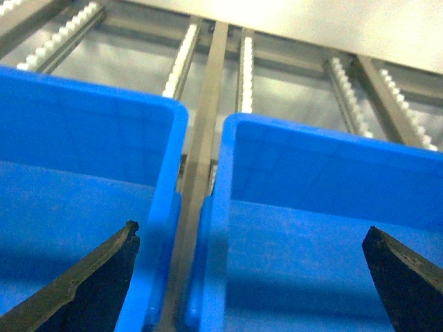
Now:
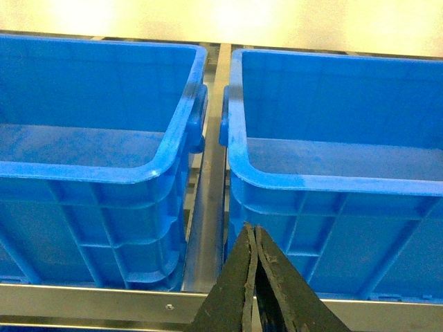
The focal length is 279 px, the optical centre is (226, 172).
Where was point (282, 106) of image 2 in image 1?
[277, 178]
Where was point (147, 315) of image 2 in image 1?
out of view
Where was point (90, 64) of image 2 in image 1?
[23, 102]
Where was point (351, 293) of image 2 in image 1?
out of view
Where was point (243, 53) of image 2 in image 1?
[240, 122]
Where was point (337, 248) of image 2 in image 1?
out of view
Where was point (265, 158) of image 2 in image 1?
[247, 235]
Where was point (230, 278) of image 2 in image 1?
on the gripper
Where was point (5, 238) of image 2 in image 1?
out of view
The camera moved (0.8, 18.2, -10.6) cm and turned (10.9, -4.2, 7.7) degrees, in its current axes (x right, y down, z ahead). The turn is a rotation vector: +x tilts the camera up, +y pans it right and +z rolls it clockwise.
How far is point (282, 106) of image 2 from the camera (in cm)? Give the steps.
In image 1: (277, 178)
Lens distortion: small
Corrected for the turn = (277, 178) rotated by (-10.9, 4.2, -7.7) degrees = (304, 224)
Disparity in y = 224 - 106 = 118 px
Pixels from centre = 224 - 172 = 52 px
Depth = (focal length × move down - pixels from centre × move ahead) / disparity = (279 × 18.2 - 52 × (-10.6)) / 118 = (5077.8 - (-551.2)) / 118 = 5629 / 118 = 47.7 cm
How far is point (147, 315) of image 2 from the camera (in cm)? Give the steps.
In image 1: out of view, so can't triangulate
Depth ≈ 28.6 cm
